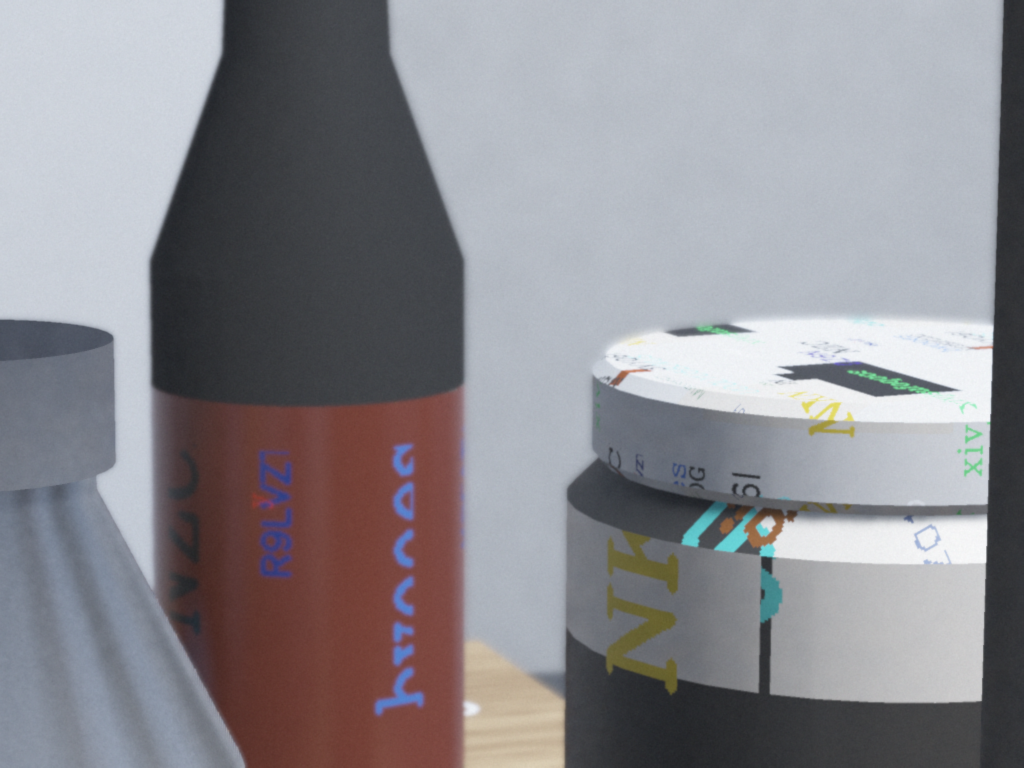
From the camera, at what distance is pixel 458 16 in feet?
10.468

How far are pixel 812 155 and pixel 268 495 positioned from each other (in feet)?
8.906

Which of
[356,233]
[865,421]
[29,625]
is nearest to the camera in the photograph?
[29,625]

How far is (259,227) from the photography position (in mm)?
567

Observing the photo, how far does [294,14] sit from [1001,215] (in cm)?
28.1

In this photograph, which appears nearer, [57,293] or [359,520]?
[359,520]

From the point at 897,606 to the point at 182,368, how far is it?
8.06 inches

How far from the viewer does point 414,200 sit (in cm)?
57.8

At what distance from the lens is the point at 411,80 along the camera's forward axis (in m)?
3.197

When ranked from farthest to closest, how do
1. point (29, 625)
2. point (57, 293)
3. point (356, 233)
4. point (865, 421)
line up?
1. point (57, 293)
2. point (356, 233)
3. point (865, 421)
4. point (29, 625)

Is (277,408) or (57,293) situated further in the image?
(57,293)

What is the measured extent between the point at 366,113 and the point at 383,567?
0.274 feet

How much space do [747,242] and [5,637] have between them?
2.970 m

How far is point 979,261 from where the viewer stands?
3.286 metres

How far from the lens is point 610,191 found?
323.5 centimetres

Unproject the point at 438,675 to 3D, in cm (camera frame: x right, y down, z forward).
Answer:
(-1.4, 5.5, 59.1)

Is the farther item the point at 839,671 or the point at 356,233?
the point at 356,233

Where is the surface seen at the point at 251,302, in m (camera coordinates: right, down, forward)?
(-0.047, -0.015, 0.566)

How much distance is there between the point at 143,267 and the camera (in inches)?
38.97

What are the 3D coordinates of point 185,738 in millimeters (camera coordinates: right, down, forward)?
(-33, 36, 318)

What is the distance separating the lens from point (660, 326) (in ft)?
10.708

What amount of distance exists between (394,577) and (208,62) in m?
0.436

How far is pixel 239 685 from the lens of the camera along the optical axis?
22.79 inches
